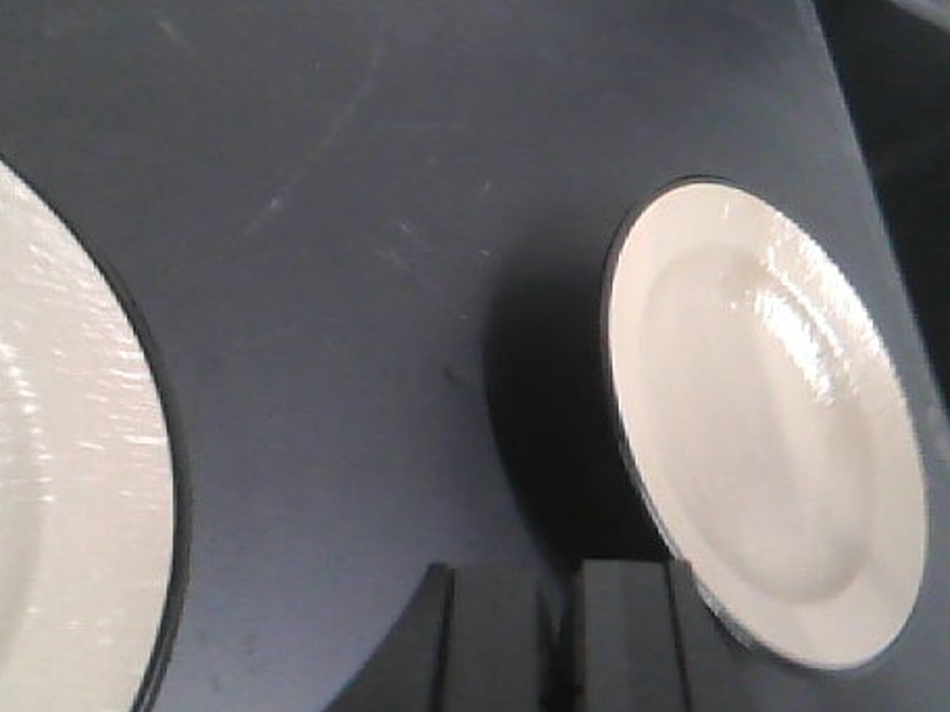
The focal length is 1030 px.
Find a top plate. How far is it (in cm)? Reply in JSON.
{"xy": [763, 413], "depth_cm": 48.3}
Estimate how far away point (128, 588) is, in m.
0.246
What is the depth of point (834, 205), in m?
0.687
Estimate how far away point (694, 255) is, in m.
0.468
